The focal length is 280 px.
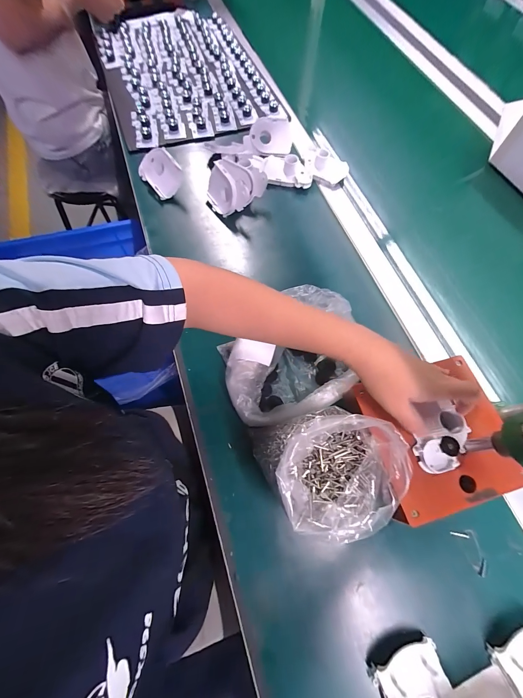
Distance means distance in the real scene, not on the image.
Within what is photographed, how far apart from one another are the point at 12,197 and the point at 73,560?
6.228 feet

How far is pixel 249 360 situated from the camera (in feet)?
1.21

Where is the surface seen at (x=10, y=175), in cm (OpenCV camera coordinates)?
(-119.8, -82.6, 132.9)

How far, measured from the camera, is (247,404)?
1.154 feet

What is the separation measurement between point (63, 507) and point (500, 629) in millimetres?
446

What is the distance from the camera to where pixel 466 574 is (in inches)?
12.66

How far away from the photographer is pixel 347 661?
29.4 centimetres

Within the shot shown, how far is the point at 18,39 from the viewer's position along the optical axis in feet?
1.98

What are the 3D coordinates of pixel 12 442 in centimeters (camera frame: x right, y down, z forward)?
(-14.8, 5.6, 16.6)

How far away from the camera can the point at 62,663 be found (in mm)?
147

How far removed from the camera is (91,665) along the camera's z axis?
153mm

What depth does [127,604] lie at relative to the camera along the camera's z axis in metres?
0.18

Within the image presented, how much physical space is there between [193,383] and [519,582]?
0.46 meters

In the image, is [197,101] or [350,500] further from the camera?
[197,101]

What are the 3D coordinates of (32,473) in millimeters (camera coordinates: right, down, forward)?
(-146, 79, 177)

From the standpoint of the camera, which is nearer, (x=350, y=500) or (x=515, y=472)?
(x=350, y=500)

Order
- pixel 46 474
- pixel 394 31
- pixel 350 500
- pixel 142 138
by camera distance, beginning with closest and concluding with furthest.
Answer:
pixel 46 474 < pixel 350 500 < pixel 142 138 < pixel 394 31

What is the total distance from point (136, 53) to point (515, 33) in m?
1.20

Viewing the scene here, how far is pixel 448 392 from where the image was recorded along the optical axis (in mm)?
268

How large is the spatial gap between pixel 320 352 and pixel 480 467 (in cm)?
21.2

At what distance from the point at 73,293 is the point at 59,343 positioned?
0.04 meters

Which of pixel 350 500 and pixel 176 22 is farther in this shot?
pixel 176 22

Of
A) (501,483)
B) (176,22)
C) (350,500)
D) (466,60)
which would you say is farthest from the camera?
(466,60)
